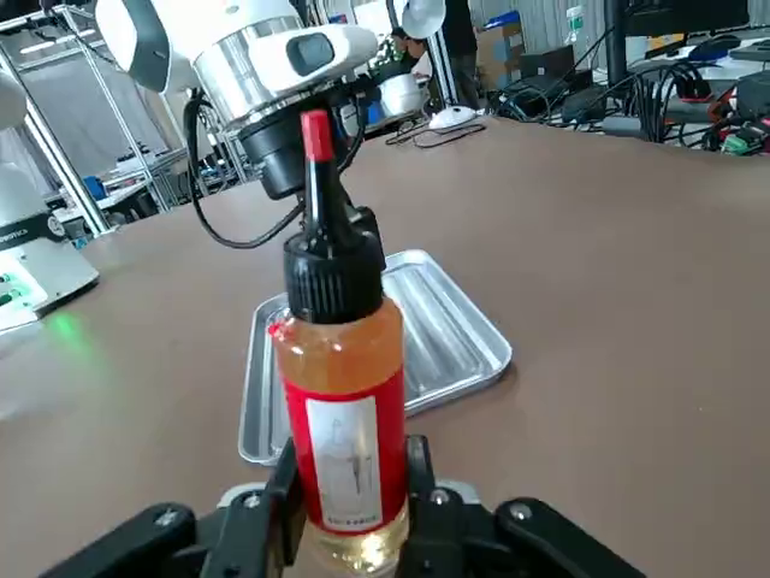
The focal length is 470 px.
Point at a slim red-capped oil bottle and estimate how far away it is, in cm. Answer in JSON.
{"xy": [341, 337], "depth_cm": 10.4}
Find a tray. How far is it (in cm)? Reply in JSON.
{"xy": [455, 352], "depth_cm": 35.0}
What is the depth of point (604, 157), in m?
0.672
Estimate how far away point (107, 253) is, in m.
1.102
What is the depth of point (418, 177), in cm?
87.6
